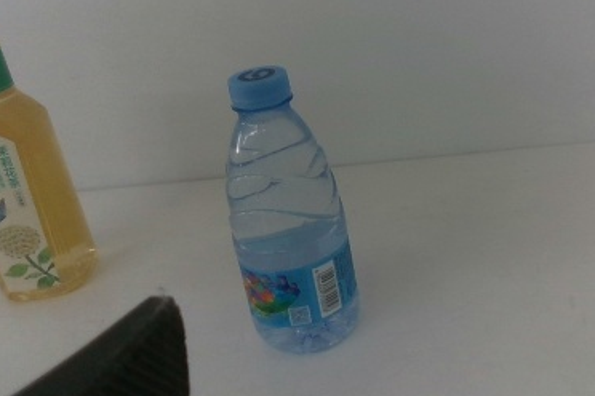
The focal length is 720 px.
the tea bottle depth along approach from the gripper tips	34 cm
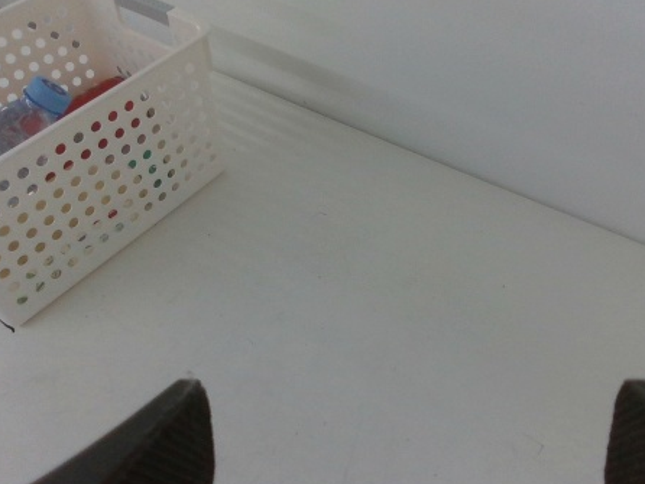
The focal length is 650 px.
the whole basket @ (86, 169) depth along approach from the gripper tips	38 cm
